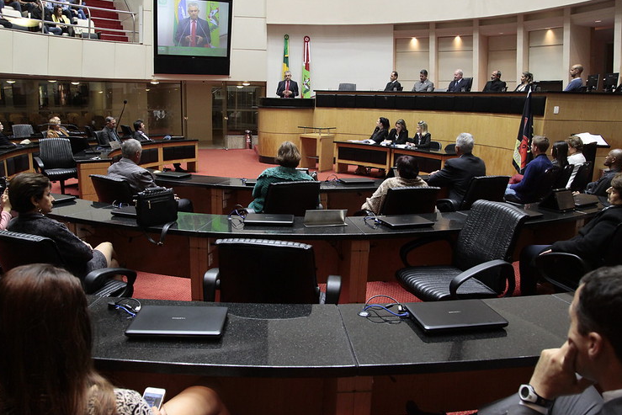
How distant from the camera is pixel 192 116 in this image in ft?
52.7

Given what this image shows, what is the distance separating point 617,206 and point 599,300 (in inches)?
88.6

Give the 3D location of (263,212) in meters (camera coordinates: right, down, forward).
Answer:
(-0.41, 0.04, 4.37)

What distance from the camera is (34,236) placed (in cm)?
264

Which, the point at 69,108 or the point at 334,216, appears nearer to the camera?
the point at 334,216

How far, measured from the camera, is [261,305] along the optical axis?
2.21 metres

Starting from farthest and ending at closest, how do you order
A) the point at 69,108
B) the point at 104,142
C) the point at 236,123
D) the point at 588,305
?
the point at 236,123 → the point at 69,108 → the point at 104,142 → the point at 588,305

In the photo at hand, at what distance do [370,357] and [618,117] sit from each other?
27.1 feet

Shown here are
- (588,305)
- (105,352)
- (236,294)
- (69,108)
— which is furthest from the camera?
(69,108)

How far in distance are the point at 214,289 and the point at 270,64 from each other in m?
13.5

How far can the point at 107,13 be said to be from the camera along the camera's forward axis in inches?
599

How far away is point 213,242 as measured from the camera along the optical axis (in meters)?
3.58

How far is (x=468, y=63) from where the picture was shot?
46.1 ft

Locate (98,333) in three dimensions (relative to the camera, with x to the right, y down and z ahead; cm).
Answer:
(-80, 47, 191)

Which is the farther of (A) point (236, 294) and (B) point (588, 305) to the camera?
(A) point (236, 294)

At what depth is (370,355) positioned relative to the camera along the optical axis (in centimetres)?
177

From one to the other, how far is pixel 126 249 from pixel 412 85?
1234 centimetres

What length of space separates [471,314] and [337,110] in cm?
1080

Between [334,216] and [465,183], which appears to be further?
[465,183]

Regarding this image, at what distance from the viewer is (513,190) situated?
18.5 ft

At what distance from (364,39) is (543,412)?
14.6 meters

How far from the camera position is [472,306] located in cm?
213

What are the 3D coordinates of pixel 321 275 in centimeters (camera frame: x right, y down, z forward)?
(8, 53, 399)
